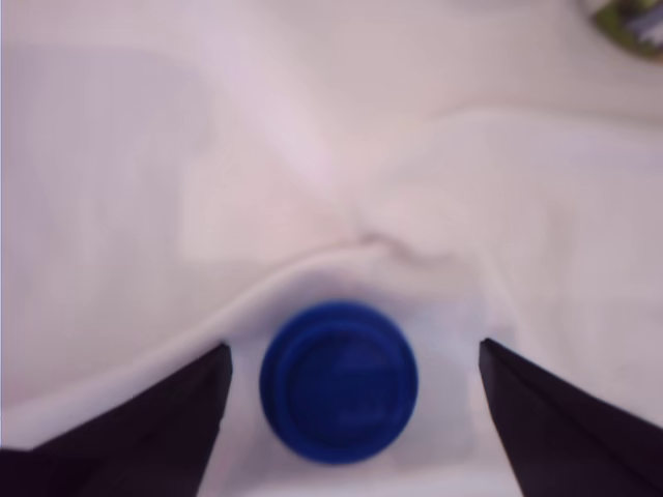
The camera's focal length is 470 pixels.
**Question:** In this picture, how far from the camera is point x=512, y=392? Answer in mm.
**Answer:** 110 millimetres

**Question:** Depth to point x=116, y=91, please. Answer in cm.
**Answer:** 21.5 centimetres

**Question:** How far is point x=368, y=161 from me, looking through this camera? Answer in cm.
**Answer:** 22.8 centimetres

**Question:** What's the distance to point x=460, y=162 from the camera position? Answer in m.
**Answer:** 0.225 metres

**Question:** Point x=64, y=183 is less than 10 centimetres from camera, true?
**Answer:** nope

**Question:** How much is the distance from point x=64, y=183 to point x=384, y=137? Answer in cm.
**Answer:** 14.9 centimetres

